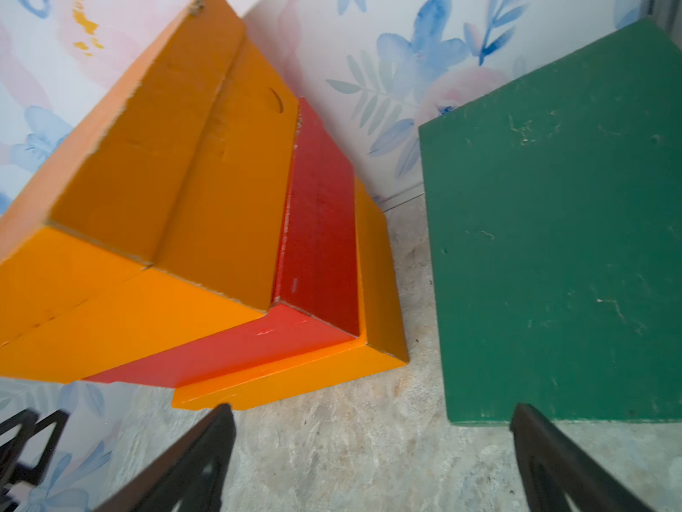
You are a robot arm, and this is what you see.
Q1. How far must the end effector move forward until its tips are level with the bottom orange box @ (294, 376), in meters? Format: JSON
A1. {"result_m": 0.203}

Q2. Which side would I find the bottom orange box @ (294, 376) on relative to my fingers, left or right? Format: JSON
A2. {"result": "left"}

